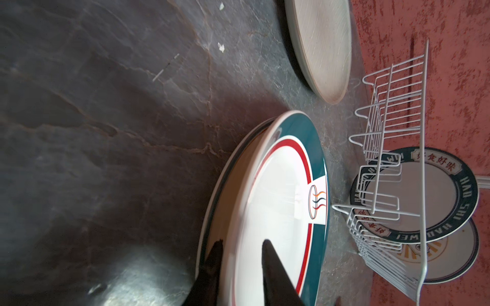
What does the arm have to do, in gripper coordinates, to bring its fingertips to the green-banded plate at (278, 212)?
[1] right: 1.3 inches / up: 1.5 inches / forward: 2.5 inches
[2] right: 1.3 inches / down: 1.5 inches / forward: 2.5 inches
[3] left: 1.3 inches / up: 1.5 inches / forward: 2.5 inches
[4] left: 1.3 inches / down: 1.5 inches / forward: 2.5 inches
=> [2] right: 1.3 inches / down: 1.5 inches / forward: 2.5 inches
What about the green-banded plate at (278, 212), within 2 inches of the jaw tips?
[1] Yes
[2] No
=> [2] No
